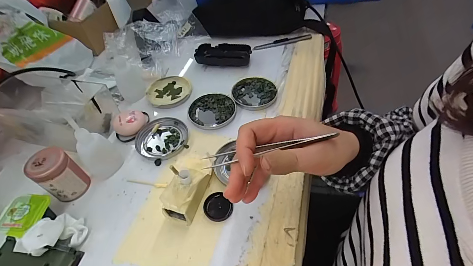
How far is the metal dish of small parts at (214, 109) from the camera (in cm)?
42.1
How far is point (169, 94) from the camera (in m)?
0.456
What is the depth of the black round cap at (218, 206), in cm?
31.1
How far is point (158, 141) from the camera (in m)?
0.387
